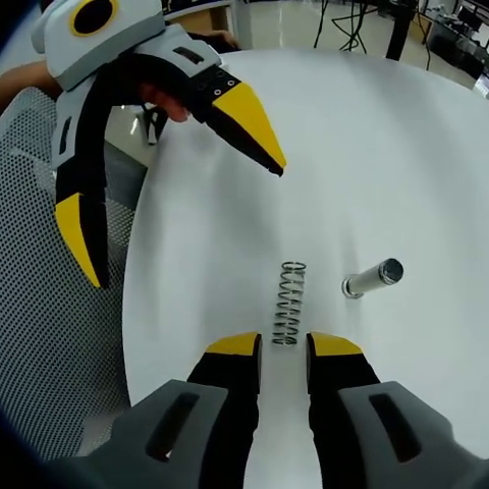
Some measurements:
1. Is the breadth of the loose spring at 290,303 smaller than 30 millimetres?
Yes.
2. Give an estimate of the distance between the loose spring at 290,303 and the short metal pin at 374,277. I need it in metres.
0.062
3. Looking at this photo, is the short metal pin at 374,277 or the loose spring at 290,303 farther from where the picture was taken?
loose spring
